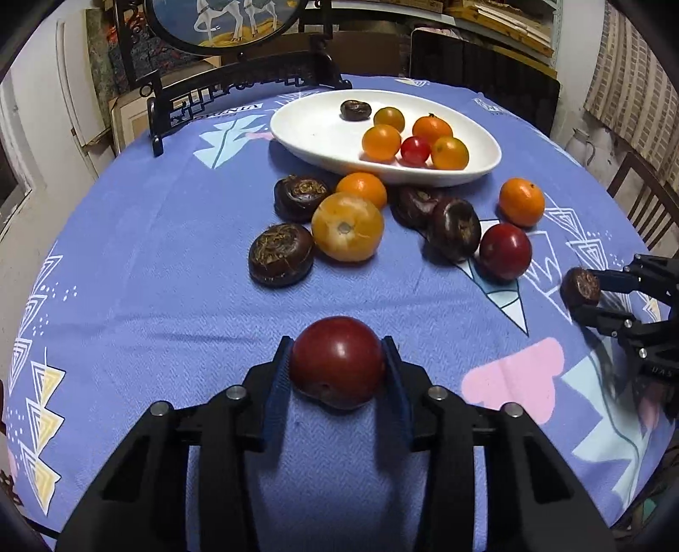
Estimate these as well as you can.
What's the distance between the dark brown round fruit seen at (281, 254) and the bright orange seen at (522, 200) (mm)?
194 mm
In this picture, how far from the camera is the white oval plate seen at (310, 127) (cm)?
27.0 cm
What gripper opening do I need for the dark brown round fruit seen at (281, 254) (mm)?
37 mm
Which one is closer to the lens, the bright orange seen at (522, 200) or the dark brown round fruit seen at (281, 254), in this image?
The dark brown round fruit
